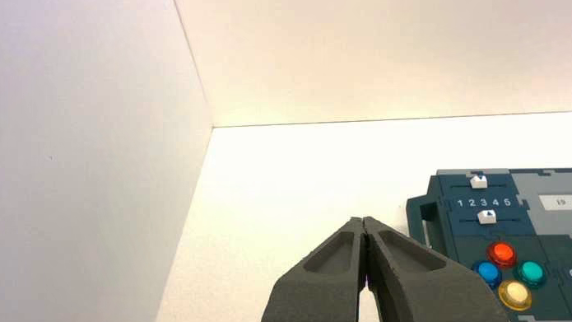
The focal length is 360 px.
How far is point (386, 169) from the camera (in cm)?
61.6
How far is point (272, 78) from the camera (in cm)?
64.5
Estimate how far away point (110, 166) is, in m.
0.387
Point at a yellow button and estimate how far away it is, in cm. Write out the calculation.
Position in the image: (513, 291)
Edge pixels: (514, 281), (514, 310)
Size in the image = 310 - 281 = 29 px
Physical size ≈ 2.9 cm
Distance = focal length * physical size / size in the image = 360 * 2.9 / 29 = 36.0 cm
